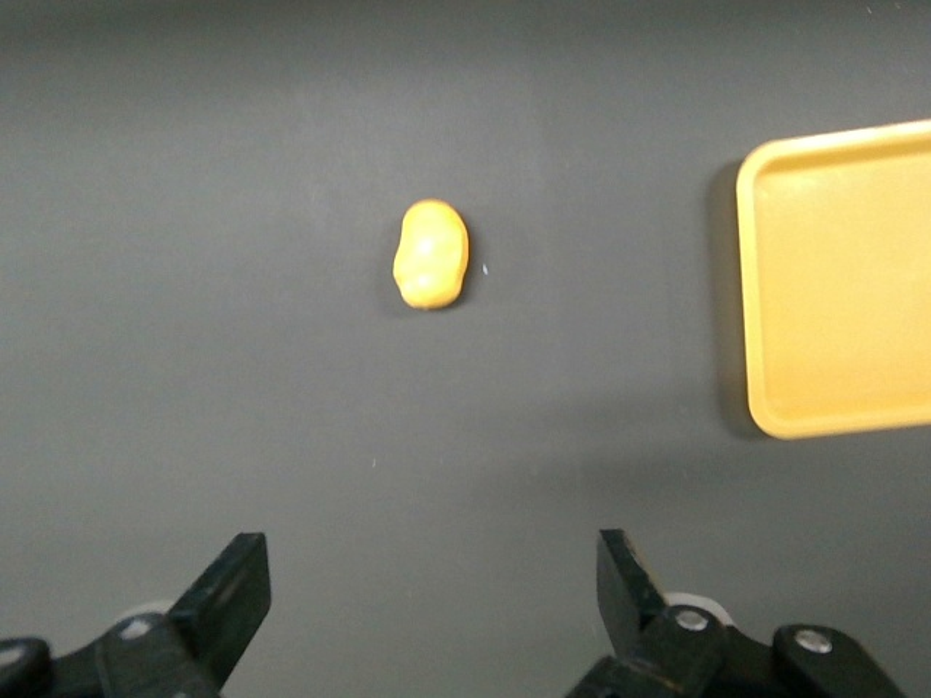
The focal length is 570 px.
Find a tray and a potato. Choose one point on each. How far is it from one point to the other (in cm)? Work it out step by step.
Tray: at (837, 277), depth ≈ 51.4 cm
Potato: at (432, 255), depth ≈ 48.2 cm
Offset across the image ≈ 37.0 cm
Depth offset = 51.4 − 48.2 = 3.2 cm
Straight-line distance = √(offset across the image² + depth offset²) = √(37.0² + 3.2²) = 37.1 cm
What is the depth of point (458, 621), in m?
0.585
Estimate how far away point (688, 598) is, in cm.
57.1
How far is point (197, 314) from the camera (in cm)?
54.8
